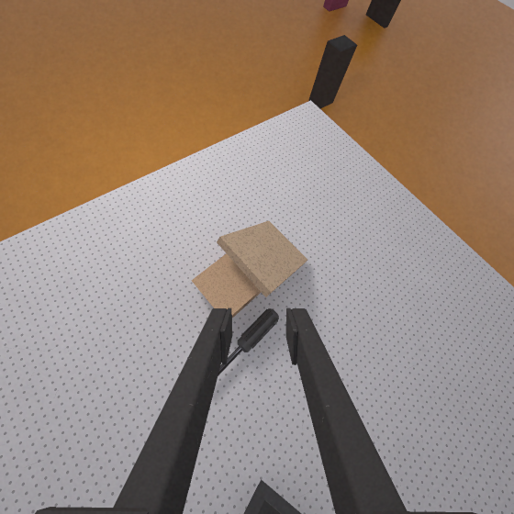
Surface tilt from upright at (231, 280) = 90°
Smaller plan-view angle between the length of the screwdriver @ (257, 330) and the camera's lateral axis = 44°
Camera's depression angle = 69°
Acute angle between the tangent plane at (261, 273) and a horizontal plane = 34°
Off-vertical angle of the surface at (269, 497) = 1°
